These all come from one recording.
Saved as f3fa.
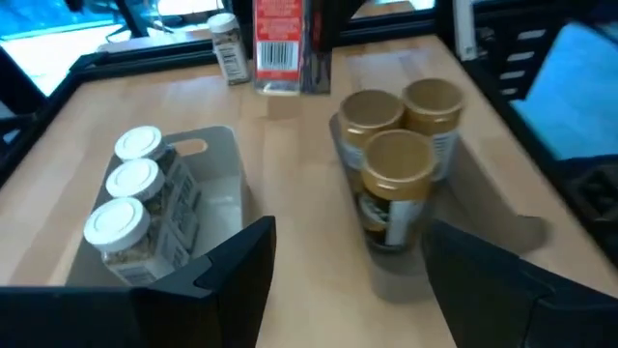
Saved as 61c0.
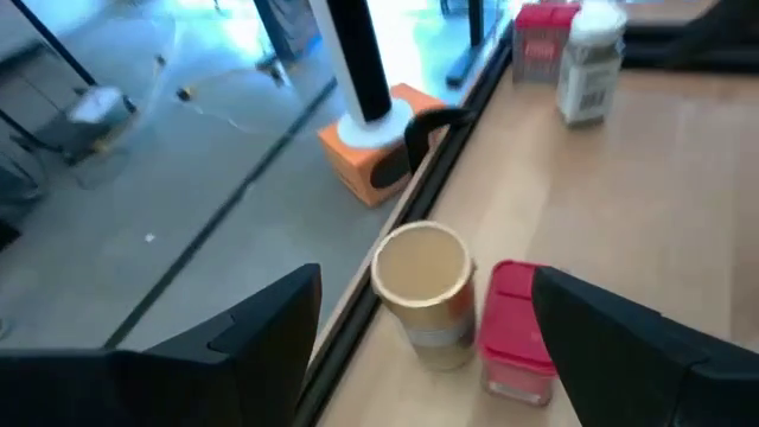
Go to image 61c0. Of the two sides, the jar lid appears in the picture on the right.
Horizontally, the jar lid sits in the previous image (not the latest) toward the left.
